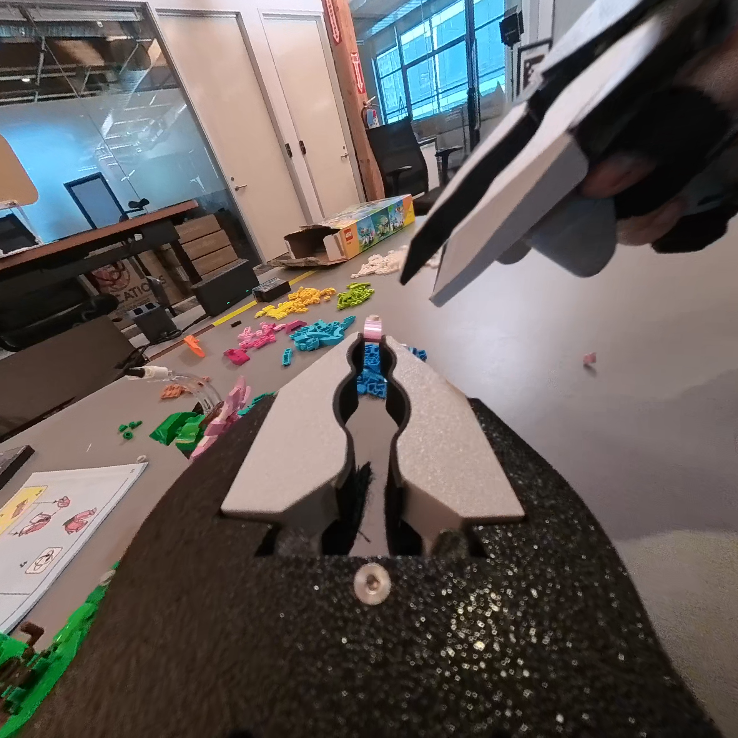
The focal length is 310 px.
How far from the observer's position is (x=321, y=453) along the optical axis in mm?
77

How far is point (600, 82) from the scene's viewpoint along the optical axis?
0.097 m

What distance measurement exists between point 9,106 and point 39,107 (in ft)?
0.633

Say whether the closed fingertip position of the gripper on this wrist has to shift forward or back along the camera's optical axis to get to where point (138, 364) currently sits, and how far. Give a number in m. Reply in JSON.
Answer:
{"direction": "forward", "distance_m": 0.329}

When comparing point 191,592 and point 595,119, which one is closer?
point 191,592

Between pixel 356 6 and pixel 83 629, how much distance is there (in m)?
6.354

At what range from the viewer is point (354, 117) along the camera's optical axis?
3217 mm

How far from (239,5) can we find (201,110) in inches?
47.29

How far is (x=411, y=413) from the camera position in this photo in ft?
0.293

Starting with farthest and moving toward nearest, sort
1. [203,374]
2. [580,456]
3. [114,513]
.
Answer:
[203,374]
[114,513]
[580,456]

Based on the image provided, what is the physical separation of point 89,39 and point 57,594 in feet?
14.820

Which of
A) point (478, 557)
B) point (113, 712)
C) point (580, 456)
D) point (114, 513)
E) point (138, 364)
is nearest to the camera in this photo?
point (113, 712)

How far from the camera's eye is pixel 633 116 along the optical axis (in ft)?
0.310

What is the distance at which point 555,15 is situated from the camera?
4725 mm

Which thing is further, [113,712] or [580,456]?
[580,456]

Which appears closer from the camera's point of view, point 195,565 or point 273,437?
point 195,565

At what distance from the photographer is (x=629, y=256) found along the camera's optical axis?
345mm

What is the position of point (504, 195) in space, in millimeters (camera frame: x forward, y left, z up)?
(107, -47, 60)

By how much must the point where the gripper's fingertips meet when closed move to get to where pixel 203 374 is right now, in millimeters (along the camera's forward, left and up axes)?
(225, 202, -22)

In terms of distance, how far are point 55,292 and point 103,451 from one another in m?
2.337

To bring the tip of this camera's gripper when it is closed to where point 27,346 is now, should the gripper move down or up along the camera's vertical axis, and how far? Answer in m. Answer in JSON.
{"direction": "up", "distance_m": 0.110}

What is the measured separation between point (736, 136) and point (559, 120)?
0.062m

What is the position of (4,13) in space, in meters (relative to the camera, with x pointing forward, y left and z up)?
(2.355, 2.773, 2.703)

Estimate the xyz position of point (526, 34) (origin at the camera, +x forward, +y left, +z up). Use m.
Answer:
(4.924, -2.509, 5.322)

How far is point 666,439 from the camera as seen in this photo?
0.552ft

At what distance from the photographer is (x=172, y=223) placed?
1.599 meters

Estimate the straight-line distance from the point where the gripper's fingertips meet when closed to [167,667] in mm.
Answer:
127
